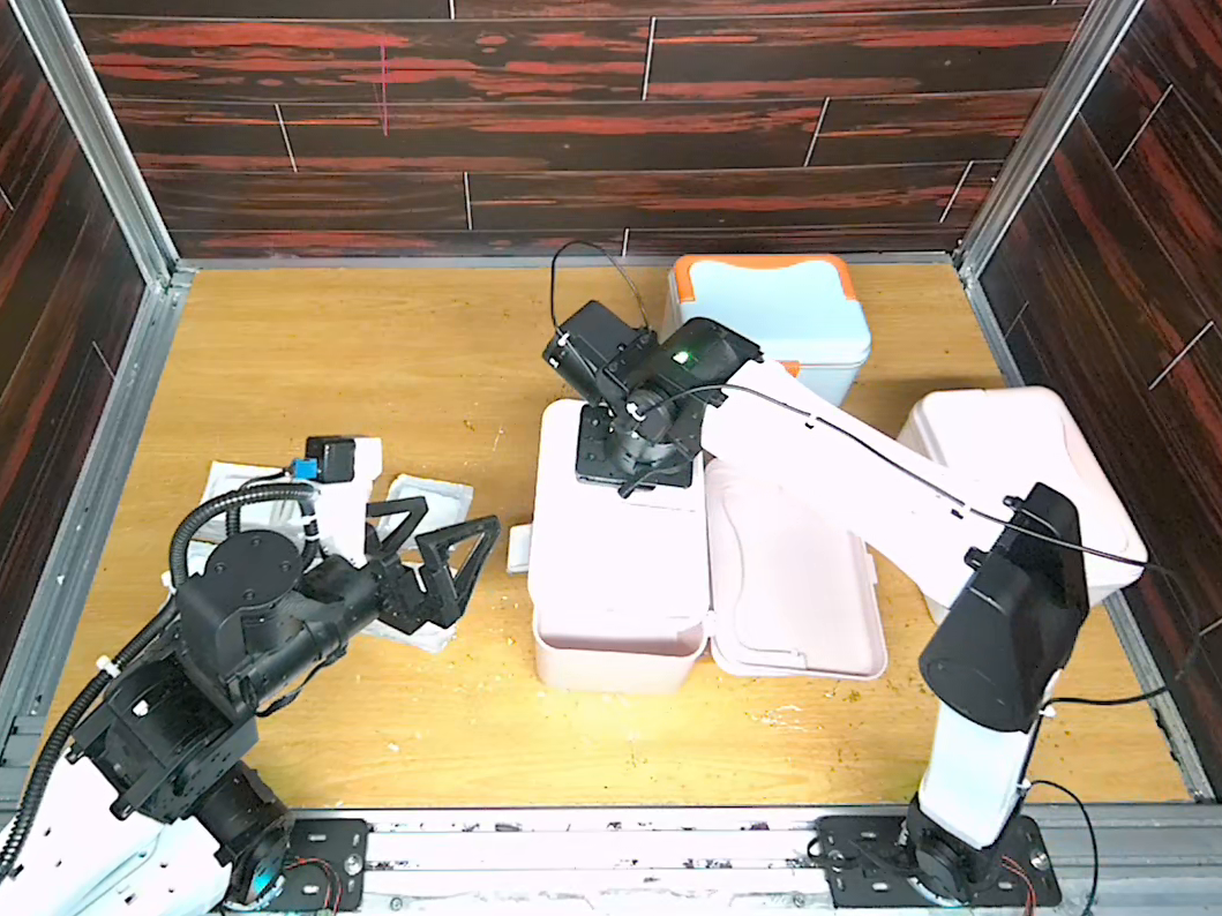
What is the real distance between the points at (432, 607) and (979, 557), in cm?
34.9
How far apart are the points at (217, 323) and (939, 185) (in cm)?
101.7
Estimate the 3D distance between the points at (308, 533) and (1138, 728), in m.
0.831
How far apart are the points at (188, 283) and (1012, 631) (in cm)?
110.2
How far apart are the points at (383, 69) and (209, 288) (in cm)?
43.9
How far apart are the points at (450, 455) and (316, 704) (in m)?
0.312
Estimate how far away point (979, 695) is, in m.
0.492
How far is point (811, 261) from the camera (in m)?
1.019
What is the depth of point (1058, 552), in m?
0.473
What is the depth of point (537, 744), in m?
0.832
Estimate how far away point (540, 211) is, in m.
1.173
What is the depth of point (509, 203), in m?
1.167
